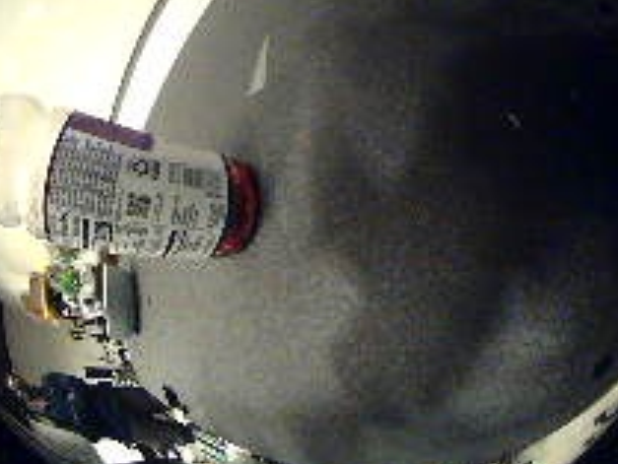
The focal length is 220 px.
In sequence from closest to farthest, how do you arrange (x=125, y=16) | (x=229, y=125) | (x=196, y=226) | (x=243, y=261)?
1. (x=196, y=226)
2. (x=243, y=261)
3. (x=229, y=125)
4. (x=125, y=16)

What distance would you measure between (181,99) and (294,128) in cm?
34.4

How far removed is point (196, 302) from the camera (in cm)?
19.3

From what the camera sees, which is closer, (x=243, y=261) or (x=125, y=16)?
(x=243, y=261)

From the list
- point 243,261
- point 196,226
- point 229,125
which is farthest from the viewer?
point 229,125

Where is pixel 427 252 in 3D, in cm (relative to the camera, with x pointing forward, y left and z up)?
(7.5, -4.0, -0.9)

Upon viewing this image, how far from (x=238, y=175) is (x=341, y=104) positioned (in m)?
0.072

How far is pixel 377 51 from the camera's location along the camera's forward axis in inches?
3.19

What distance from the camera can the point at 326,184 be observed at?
10.3 centimetres

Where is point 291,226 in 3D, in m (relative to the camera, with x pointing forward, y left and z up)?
(0.118, 0.009, 0.003)

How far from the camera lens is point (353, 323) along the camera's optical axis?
0.094 meters

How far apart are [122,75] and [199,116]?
73.4 centimetres

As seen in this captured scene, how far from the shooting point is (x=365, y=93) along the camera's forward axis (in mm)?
88

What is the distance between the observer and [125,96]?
1.961 feet

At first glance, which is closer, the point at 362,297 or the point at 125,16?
the point at 362,297

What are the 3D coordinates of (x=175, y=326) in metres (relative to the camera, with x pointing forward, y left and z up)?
(0.235, 0.143, -0.117)

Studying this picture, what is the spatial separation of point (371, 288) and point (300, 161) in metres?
0.070

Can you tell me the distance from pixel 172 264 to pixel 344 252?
22.5 centimetres

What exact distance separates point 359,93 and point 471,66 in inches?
2.04

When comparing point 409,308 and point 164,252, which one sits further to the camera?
point 164,252

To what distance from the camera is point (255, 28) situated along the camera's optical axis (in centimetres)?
16.4

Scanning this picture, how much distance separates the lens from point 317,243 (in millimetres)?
106

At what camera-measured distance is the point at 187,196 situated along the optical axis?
0.326 ft
